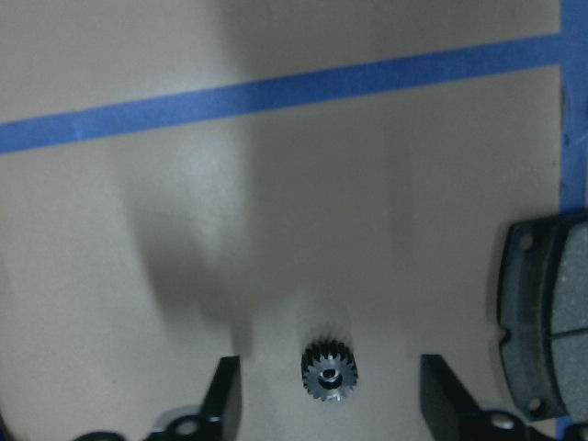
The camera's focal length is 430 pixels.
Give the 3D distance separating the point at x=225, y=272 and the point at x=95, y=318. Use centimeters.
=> 5.4 cm
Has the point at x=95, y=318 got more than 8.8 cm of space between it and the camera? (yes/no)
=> yes
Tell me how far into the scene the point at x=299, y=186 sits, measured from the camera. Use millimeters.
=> 153 mm
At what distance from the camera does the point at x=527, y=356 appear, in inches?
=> 6.6 in
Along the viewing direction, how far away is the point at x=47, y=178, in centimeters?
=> 14.8 cm
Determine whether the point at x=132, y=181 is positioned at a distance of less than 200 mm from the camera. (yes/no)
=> yes
